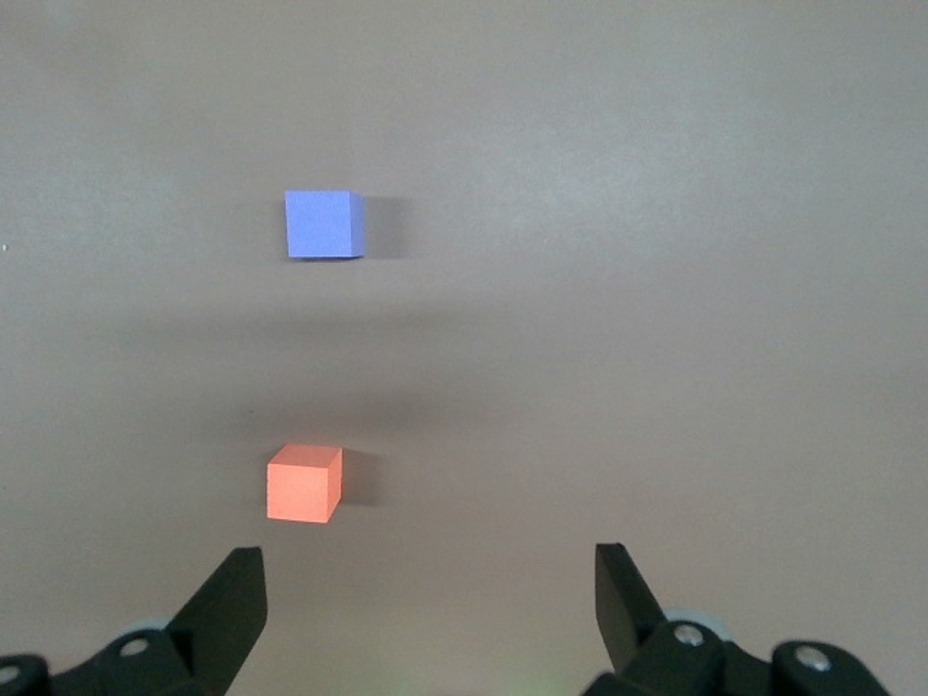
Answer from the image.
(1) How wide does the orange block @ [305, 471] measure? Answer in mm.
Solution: The real width of the orange block @ [305, 471] is roughly 73 mm.
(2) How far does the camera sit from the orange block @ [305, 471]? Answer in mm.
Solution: In camera coordinates, the orange block @ [305, 471] has a depth of 563 mm.
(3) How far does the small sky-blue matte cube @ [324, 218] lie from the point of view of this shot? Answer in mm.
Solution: From where the picture was taken, the small sky-blue matte cube @ [324, 218] is about 511 mm away.
